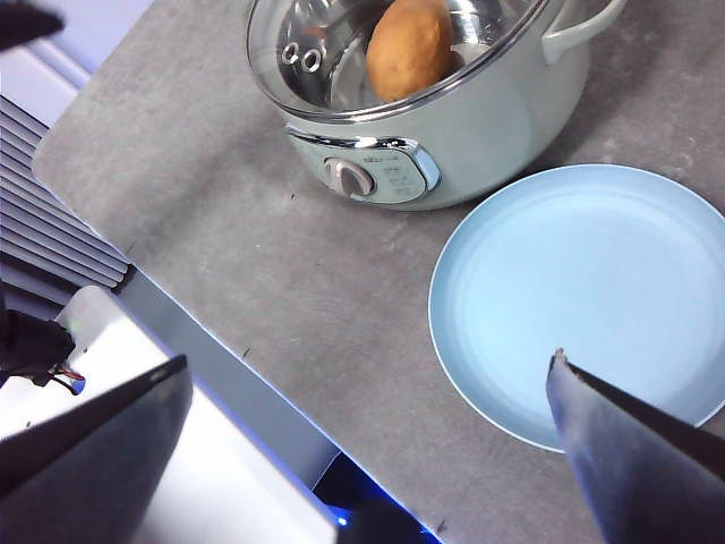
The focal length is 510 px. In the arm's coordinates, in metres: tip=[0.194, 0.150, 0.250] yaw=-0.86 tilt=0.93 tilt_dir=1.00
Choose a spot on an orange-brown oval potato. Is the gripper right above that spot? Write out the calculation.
Orange-brown oval potato: pixel (409, 50)
Where the gripper would land: (501, 481)
Gap right in the picture: about -0.019 m
Gap up in the picture: about 0.289 m
Picture right, in the arm's axes = (cos(yaw), sin(yaw)) = (cos(-0.86), sin(-0.86)) = (0.652, -0.758)
Picture up, in the arm's axes = (-sin(yaw), cos(yaw)) = (0.758, 0.652)
Move = gap right * picture right + gap up * picture up = -0.019 * (0.652, -0.758) + 0.289 * (0.758, 0.652) = (0.207, 0.203) m
Goal = tip + move = (0.194, 0.150) + (0.207, 0.203) = (0.401, 0.353) m
Distance to move = sqrt(0.207^2 + 0.203^2) = 0.290 m
Lined up (within 0.02 m)? 0.290 >= 0.02, so no
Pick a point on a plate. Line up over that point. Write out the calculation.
Plate: pixel (595, 261)
Where the gripper would land: (501, 481)
Gap right in the picture: about 0.083 m
Gap up in the picture: about 0.141 m
Picture right, in the arm's axes = (cos(yaw), sin(yaw)) = (cos(-0.86), sin(-0.86)) = (0.652, -0.758)
Picture up, in the arm's axes = (-sin(yaw), cos(yaw)) = (0.758, 0.652)
Move = gap right * picture right + gap up * picture up = 0.083 * (0.652, -0.758) + 0.141 * (0.758, 0.652) = (0.161, 0.029) m
Goal = tip + move = (0.194, 0.150) + (0.161, 0.029) = (0.355, 0.179) m
Distance to move = sqrt(0.161^2 + 0.029^2) = 0.164 m
Lined up before moving (within 0.02 m)? 0.164 >= 0.02, so no
